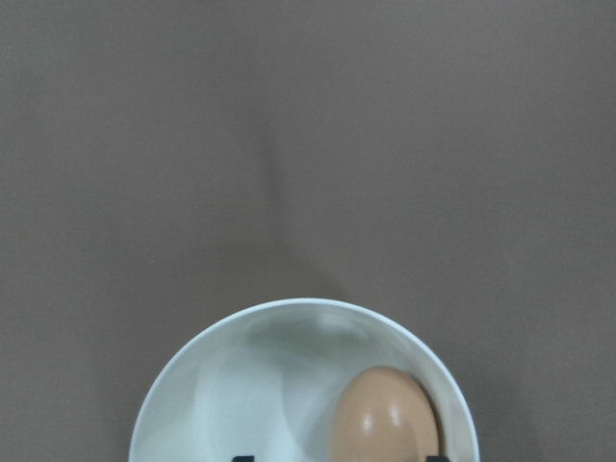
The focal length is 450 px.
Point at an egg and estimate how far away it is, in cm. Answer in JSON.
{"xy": [383, 423], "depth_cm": 16.1}
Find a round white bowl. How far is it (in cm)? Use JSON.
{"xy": [253, 387], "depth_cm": 19.3}
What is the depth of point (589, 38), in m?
0.201
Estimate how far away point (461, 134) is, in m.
0.201
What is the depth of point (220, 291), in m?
0.199
